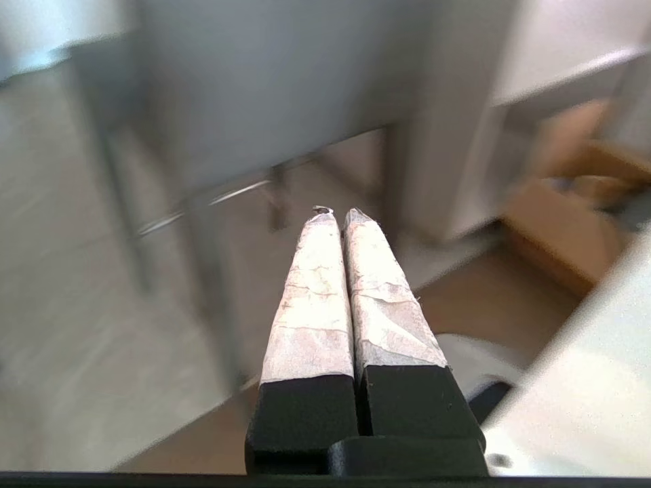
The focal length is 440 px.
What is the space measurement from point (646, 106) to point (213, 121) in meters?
1.20

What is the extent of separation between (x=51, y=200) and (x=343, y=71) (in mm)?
1161

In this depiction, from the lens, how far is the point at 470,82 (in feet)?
2.78

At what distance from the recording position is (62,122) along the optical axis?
1627mm

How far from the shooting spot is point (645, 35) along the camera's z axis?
1104 mm

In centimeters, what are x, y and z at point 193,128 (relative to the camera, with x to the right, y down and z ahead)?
(-12.9, -11.3, 42.5)

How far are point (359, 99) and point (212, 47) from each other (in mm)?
214

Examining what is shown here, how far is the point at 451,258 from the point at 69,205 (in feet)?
3.68

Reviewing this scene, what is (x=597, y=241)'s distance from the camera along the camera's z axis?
0.98m

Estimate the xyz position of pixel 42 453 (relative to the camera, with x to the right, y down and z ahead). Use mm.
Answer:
(-519, 385, 768)

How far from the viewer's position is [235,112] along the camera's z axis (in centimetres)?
44.5

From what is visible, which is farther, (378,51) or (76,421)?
(76,421)

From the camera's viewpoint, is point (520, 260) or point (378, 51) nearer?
point (378, 51)

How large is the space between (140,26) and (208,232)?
235mm

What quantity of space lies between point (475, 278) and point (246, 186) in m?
0.73

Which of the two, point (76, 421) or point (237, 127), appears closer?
point (237, 127)

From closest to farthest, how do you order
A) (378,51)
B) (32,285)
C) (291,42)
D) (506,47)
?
(291,42) → (378,51) → (506,47) → (32,285)

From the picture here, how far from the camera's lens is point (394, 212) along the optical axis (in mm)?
756

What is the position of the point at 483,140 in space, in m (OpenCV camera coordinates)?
(0.312, -0.205, 0.895)

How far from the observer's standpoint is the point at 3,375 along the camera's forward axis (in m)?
0.87

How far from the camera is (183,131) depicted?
421mm

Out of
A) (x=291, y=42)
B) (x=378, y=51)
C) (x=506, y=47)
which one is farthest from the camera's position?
(x=506, y=47)

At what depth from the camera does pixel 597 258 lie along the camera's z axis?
96.7cm
